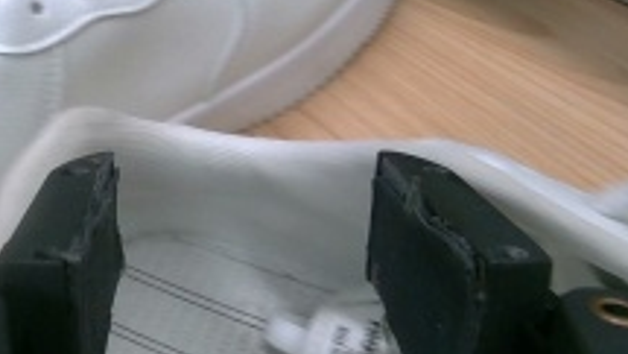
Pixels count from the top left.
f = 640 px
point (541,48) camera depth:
0.273 meters
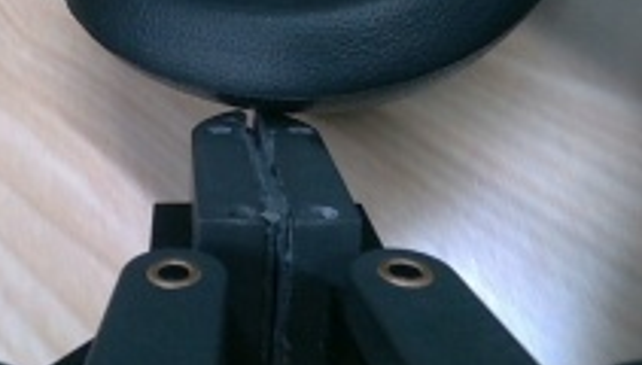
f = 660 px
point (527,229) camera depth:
0.129 meters
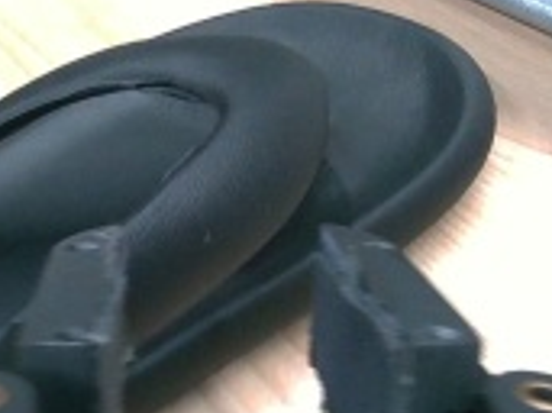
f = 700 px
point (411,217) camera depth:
0.182 meters
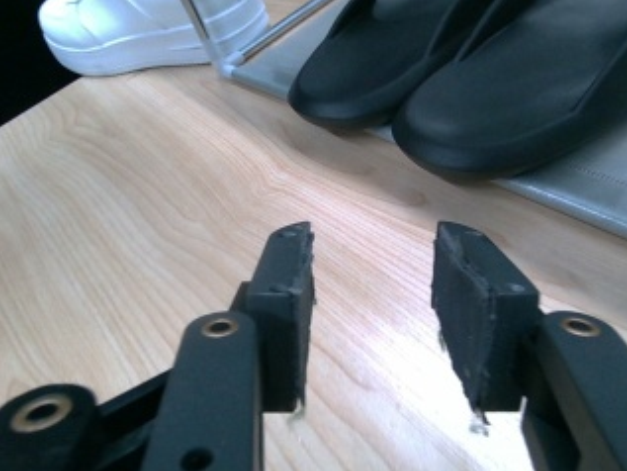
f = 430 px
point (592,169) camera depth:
0.206 meters
